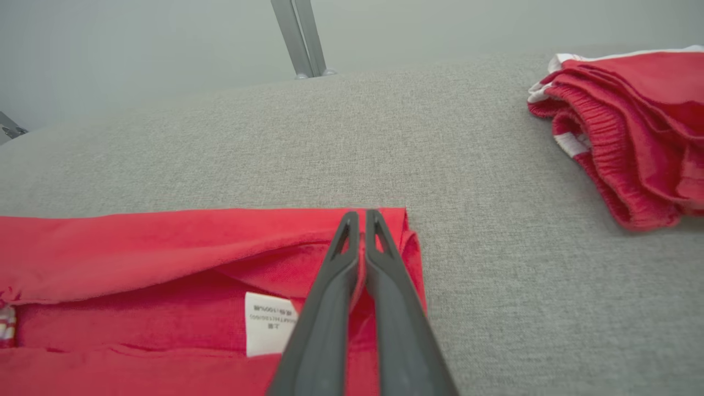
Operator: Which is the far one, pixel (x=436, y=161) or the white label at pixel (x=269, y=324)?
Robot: Pixel (x=436, y=161) is more distant.
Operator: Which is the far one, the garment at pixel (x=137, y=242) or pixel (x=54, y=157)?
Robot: Pixel (x=54, y=157) is more distant.
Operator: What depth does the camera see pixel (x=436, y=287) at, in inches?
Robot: The depth is 5.9 inches.
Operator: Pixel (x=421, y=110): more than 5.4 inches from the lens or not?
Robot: Yes.
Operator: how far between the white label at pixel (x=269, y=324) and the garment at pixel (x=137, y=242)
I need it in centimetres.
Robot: roughly 12.9 centimetres
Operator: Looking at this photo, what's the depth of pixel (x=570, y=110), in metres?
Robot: Depth: 0.181 metres.
